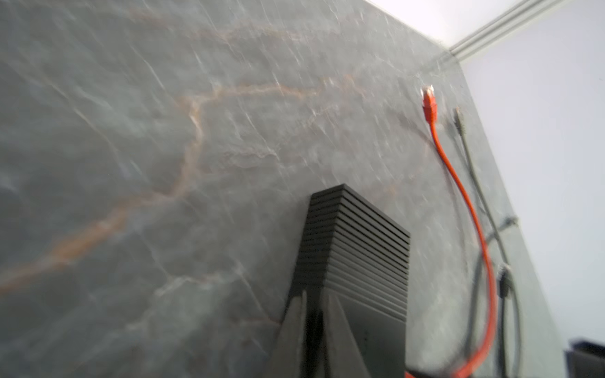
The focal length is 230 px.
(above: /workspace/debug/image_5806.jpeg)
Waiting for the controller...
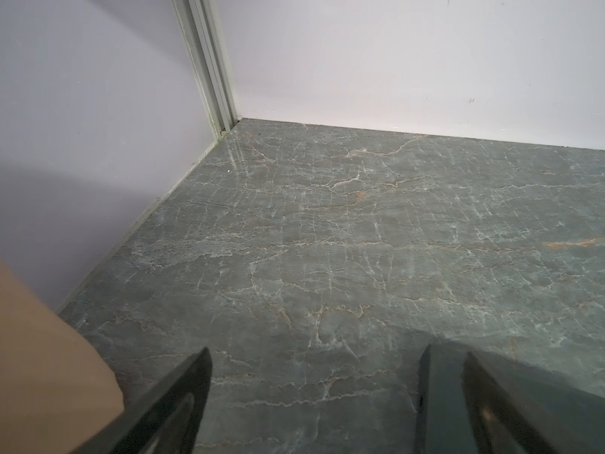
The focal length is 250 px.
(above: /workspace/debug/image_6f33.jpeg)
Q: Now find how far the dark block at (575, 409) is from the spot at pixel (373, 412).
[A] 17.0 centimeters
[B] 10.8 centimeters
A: [B] 10.8 centimeters
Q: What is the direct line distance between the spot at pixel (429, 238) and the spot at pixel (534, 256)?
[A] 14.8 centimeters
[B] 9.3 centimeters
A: [B] 9.3 centimeters
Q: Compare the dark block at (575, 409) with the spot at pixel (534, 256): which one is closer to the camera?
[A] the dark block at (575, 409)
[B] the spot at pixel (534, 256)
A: [A] the dark block at (575, 409)
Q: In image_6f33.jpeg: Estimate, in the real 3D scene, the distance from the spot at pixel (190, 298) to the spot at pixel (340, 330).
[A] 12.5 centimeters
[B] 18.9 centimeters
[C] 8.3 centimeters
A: [A] 12.5 centimeters
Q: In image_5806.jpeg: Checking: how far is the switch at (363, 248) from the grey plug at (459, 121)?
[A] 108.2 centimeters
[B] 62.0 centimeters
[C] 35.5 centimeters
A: [C] 35.5 centimeters
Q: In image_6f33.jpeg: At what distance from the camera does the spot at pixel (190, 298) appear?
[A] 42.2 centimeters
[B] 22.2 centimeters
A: [B] 22.2 centimeters
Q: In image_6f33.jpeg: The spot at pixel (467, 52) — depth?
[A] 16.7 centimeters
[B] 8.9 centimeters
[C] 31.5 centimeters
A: [C] 31.5 centimeters
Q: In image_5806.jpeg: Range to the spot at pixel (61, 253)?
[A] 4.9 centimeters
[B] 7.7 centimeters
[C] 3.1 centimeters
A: [B] 7.7 centimeters
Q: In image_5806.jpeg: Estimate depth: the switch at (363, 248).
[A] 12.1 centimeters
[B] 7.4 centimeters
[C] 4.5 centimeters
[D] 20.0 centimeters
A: [A] 12.1 centimeters
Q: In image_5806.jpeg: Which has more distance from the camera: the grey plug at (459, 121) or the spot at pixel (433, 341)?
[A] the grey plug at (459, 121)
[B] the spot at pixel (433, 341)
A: [A] the grey plug at (459, 121)
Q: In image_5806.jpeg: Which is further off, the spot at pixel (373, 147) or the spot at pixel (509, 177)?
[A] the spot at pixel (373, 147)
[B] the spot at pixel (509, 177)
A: [B] the spot at pixel (509, 177)
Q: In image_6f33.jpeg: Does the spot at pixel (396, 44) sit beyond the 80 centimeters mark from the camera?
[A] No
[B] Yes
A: [A] No
